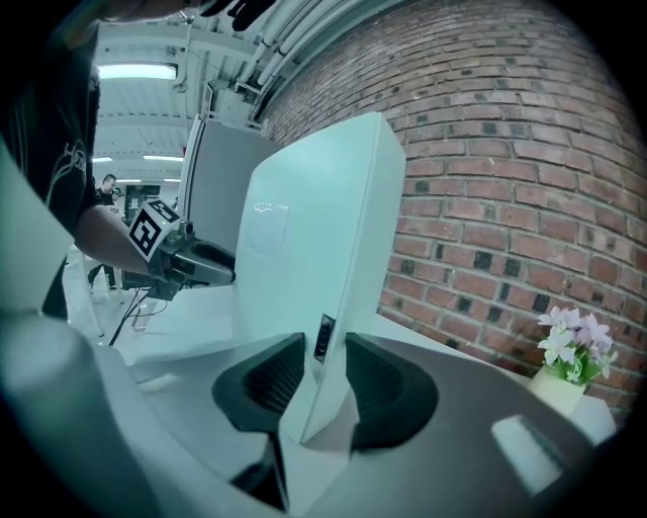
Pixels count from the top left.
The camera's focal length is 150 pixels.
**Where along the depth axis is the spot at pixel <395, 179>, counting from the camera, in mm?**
approx. 115 millimeters

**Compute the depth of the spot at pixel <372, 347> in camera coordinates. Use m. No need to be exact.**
approx. 0.08 meters

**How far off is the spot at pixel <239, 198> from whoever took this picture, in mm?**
approx. 747 millimeters

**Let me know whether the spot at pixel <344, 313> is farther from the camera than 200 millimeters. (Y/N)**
N

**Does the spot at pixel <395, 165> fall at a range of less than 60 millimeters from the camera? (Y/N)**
N

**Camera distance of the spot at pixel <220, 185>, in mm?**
approx. 666 millimeters

